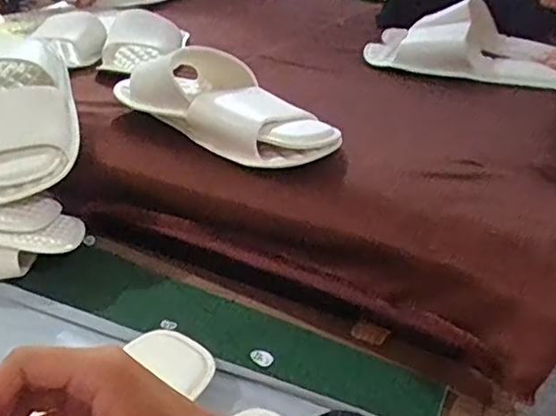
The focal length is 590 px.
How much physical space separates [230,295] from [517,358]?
24.1cm

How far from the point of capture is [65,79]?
0.62 m

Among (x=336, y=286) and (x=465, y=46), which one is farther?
(x=465, y=46)

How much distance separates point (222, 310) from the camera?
0.50 m

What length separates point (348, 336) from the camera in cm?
48.9

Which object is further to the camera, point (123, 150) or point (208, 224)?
point (123, 150)

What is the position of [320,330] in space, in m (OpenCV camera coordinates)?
(0.035, 0.103, 0.496)

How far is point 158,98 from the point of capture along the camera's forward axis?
21.37 inches

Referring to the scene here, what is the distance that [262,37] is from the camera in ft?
3.32

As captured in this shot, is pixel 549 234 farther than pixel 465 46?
No

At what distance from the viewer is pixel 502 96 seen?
0.76 metres

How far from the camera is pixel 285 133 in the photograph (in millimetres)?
497

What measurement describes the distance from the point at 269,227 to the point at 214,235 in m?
0.06

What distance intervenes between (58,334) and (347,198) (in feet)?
0.85

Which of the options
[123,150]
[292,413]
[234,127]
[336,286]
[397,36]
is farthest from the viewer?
[397,36]

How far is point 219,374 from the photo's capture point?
1.442ft

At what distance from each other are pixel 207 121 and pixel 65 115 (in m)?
0.15

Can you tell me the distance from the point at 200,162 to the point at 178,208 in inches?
1.91

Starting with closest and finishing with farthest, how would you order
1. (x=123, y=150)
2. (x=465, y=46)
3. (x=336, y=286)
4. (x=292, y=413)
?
(x=292, y=413)
(x=336, y=286)
(x=123, y=150)
(x=465, y=46)

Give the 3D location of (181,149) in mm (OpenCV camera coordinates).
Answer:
(-92, -56, 556)

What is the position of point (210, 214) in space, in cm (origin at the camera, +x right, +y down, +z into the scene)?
(-5.9, 0.6, 51.7)

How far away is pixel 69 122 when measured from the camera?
1.843 feet

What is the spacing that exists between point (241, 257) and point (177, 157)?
0.400ft
